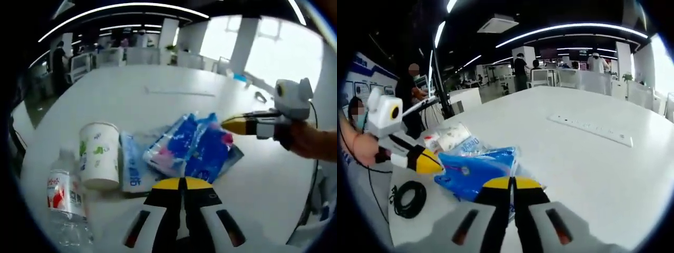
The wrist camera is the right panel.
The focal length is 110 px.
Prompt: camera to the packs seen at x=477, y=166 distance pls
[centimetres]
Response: 14.8 cm

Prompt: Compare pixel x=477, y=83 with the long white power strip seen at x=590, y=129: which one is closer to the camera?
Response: The long white power strip seen at x=590, y=129

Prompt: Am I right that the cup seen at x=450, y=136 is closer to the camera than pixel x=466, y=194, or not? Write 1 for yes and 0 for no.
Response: 0

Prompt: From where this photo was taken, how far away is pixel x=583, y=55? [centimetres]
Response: 194.8 cm

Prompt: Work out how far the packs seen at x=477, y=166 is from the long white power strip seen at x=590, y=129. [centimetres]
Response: 30.2 cm

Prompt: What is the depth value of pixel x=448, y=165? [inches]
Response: 6.1 in

